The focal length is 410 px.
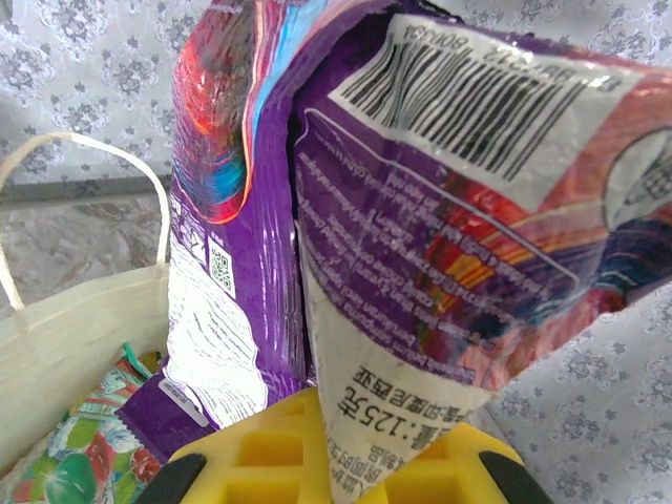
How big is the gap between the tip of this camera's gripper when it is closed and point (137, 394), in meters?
0.096

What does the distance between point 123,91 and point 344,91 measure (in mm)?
583

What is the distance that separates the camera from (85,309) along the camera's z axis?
245 millimetres

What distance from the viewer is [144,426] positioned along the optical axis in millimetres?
142

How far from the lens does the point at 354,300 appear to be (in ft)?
0.184

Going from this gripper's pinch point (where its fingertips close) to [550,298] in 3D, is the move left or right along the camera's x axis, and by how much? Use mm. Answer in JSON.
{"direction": "right", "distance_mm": 24}

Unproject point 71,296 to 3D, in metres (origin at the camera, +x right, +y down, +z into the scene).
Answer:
(-0.153, 0.025, 0.234)

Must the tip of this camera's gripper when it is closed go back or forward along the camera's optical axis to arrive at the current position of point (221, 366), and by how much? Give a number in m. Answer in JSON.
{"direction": "forward", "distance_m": 0.027}

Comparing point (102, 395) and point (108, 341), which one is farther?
point (108, 341)

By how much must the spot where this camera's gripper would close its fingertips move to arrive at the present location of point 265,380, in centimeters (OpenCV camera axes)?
(-2.0, -0.2, 1.2)

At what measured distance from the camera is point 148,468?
198mm

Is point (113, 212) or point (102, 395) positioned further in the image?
point (113, 212)

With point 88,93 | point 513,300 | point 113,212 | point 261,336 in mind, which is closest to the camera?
point 513,300

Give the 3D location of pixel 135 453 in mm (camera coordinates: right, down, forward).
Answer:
(-102, 102, 206)

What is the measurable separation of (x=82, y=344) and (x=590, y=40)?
1.798 feet

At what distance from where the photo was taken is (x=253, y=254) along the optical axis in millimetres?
85

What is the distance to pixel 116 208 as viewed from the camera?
582mm

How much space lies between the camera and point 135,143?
1.979ft

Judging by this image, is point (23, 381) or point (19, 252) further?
point (19, 252)

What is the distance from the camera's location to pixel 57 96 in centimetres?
49.8

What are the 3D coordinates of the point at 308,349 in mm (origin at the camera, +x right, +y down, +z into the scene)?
(-6, 21, 87)

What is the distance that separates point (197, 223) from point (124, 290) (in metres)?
0.191

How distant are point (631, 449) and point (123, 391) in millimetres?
538

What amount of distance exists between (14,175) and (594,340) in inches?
30.53

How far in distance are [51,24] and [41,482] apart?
17.92 inches

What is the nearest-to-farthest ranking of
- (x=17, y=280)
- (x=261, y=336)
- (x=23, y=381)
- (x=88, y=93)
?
1. (x=261, y=336)
2. (x=23, y=381)
3. (x=17, y=280)
4. (x=88, y=93)

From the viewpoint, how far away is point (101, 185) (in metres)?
0.619
